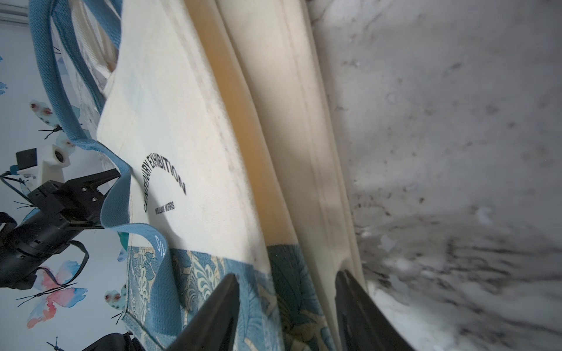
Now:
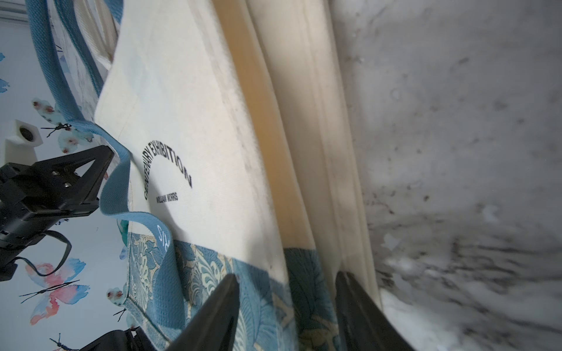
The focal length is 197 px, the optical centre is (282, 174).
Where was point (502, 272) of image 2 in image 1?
[496, 273]
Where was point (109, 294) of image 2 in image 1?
[107, 297]
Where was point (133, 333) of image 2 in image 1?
[132, 336]
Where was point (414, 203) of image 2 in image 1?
[410, 205]
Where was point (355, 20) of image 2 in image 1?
[351, 26]
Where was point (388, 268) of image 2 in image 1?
[385, 270]
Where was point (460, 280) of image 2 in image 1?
[456, 281]
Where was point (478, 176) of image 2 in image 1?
[472, 179]
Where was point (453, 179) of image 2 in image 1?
[448, 181]
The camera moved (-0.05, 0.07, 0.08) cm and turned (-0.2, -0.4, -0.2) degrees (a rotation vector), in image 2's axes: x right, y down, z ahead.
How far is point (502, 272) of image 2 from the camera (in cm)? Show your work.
Match in image 1: (496, 273)
Lens distortion: small, but non-square pixels can throw off triangulation
Depth by eye ≈ 6.5 cm
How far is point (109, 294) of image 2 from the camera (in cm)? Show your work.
Match in image 1: (107, 297)
Lens distortion: small, but non-square pixels can throw off triangulation
Depth by eye ≈ 61.4 cm
